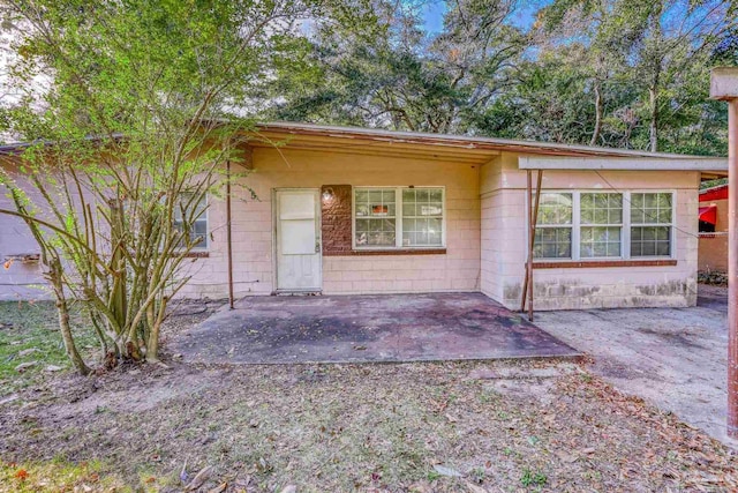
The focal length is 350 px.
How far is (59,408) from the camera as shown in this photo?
8.40ft

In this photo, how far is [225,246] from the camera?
6391 mm

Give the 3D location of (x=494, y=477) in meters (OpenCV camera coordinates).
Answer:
(0.66, 1.22, 1.84)

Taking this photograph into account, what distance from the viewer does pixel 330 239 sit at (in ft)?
21.3

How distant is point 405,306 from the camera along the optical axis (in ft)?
18.2

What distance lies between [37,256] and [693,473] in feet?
29.5

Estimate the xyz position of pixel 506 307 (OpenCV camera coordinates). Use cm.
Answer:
(216, 96, 544)

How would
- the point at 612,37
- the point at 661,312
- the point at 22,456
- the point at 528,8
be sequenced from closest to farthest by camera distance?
1. the point at 22,456
2. the point at 661,312
3. the point at 612,37
4. the point at 528,8

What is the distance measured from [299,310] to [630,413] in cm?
414

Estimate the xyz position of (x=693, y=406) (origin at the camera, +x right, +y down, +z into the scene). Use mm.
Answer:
(2382, 1176, 2547)

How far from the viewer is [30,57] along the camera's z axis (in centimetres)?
281

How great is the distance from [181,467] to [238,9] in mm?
3385

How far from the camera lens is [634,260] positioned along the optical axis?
5570mm

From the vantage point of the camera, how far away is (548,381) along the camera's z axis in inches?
117

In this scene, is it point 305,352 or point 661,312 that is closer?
point 305,352

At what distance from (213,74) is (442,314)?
399 centimetres

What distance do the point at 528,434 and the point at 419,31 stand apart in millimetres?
11949

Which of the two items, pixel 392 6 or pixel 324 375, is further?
pixel 392 6

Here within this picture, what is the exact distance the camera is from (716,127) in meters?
11.2

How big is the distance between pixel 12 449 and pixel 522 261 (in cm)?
572

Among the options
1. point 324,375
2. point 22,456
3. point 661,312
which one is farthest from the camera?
point 661,312

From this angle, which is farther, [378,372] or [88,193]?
[88,193]

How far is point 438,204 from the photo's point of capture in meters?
6.61
